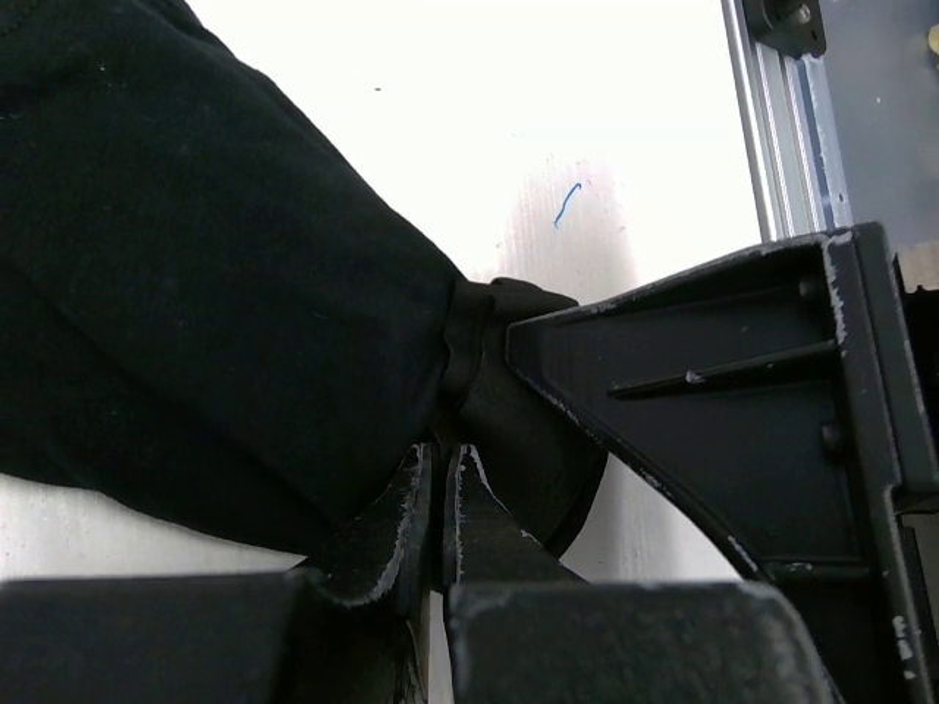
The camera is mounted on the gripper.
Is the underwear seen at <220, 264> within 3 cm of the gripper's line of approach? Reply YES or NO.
NO

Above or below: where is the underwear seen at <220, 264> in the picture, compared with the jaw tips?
above

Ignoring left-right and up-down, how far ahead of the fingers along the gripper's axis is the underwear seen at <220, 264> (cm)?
1.9 cm

